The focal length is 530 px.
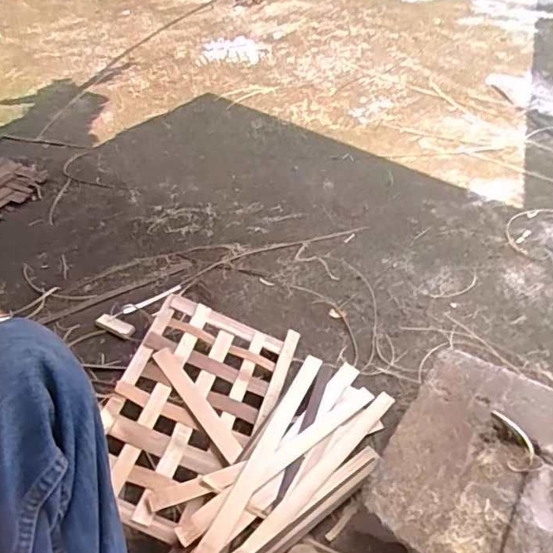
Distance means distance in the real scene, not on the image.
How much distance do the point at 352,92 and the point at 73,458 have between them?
1.412 metres

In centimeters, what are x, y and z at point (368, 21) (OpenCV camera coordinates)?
(33.4, -93.1, 197.6)

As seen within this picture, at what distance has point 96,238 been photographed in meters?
1.139

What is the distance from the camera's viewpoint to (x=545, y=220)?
1.110 meters

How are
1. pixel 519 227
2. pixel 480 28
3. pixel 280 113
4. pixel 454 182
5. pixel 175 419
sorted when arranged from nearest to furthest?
pixel 175 419, pixel 519 227, pixel 454 182, pixel 280 113, pixel 480 28

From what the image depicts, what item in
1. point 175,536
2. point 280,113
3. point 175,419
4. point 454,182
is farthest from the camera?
point 280,113

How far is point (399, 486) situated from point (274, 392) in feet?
0.830

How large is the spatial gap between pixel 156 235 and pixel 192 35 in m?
1.142

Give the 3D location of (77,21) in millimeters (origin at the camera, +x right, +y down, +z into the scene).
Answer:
(-760, -969, 1998)

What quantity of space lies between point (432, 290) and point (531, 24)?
4.460 feet

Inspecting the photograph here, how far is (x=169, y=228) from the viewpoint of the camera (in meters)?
1.154

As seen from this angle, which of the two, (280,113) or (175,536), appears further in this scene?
(280,113)

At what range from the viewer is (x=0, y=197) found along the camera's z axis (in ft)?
4.014

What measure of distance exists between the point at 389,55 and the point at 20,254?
1295mm

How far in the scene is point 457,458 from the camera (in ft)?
2.093

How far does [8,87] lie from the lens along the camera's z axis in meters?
1.762

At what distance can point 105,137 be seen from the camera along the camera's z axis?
1515 millimetres

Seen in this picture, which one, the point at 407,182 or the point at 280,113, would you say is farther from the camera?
the point at 280,113

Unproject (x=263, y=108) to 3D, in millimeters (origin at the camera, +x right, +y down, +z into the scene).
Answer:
(-39, -478, 1520)

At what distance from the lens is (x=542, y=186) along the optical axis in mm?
1200

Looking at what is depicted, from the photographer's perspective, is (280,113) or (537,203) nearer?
(537,203)

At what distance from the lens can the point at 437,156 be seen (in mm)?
1308

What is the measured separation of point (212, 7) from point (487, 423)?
1991 millimetres
